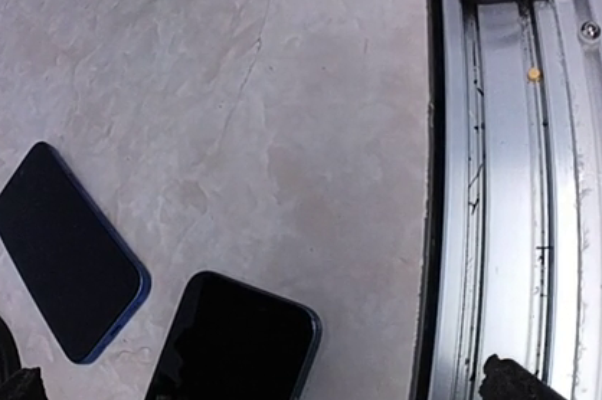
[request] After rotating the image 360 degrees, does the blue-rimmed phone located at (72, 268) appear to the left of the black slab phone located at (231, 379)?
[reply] Yes
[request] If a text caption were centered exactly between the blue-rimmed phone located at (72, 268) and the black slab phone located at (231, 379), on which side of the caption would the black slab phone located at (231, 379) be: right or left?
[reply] Right
